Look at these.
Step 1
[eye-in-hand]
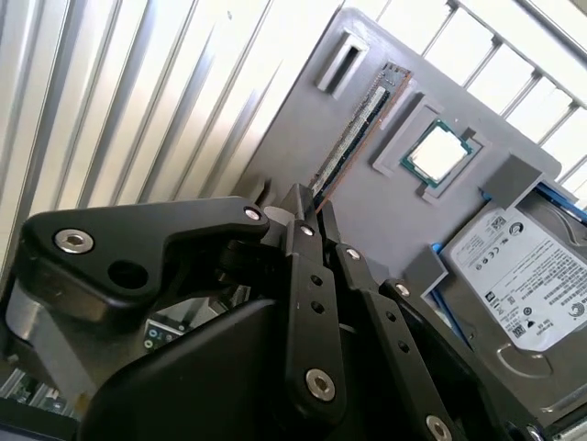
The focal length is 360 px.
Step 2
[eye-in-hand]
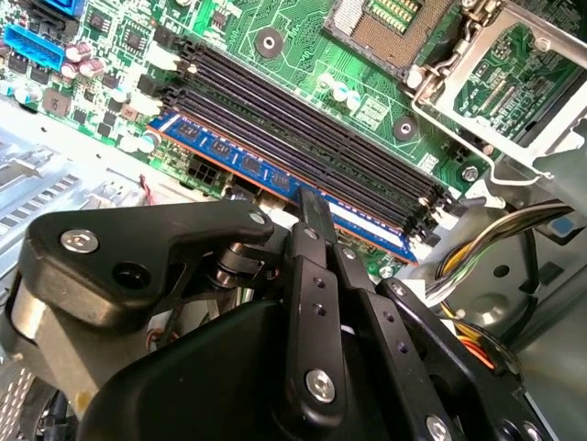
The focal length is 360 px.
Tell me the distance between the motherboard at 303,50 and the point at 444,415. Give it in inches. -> 5.7 inches
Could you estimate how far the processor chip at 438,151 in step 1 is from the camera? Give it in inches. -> 9.9 inches
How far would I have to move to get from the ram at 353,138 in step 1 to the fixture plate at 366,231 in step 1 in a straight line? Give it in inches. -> 6.6 inches
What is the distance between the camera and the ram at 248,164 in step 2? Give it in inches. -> 6.4 inches
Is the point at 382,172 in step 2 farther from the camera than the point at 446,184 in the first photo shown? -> no
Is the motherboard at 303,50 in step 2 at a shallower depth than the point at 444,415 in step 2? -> no
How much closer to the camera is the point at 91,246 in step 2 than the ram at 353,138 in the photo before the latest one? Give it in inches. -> 2.6 inches
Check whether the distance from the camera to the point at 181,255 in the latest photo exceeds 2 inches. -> yes
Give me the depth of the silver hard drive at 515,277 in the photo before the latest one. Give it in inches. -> 9.0 inches
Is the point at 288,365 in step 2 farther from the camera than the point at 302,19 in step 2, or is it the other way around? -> the point at 302,19 in step 2
